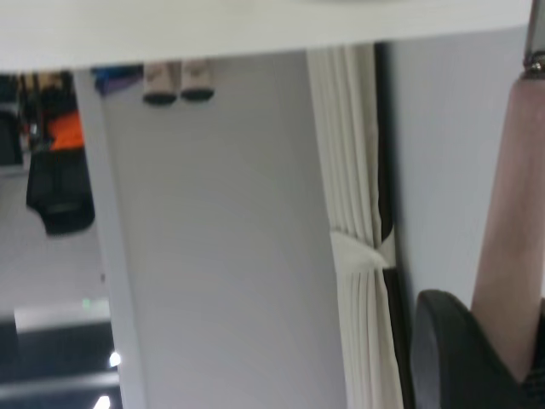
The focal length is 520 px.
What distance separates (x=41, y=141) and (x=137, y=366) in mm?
1730

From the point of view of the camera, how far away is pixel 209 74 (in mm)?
1308

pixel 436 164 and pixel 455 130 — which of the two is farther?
pixel 436 164

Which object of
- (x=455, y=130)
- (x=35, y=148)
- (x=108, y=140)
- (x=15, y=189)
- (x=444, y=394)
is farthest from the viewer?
(x=15, y=189)

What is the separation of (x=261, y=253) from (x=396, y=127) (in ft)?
1.599

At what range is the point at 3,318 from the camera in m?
3.476

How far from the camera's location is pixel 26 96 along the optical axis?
2.625 m

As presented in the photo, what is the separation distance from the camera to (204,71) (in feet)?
4.196

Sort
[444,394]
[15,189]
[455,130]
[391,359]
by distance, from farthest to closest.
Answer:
[15,189] → [391,359] → [455,130] → [444,394]

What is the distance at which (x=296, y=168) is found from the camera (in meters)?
1.340

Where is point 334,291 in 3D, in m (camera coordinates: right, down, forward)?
(0.146, 0.211, 1.354)

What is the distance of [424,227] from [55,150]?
2.340 metres

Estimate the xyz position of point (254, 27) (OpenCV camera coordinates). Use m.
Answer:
(-0.020, -0.150, 0.429)

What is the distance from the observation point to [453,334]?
10.3 centimetres

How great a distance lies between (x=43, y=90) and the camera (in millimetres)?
2634

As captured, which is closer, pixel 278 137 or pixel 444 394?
pixel 444 394

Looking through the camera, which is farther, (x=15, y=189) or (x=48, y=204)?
(x=15, y=189)

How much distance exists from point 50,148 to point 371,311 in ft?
6.877

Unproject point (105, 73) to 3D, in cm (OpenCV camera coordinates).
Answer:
(-43.0, -34.1, 130.7)

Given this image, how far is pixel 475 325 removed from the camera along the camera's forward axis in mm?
106

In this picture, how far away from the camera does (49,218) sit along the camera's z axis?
9.600ft

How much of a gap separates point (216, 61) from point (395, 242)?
631mm

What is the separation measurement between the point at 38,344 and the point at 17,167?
4.652 ft
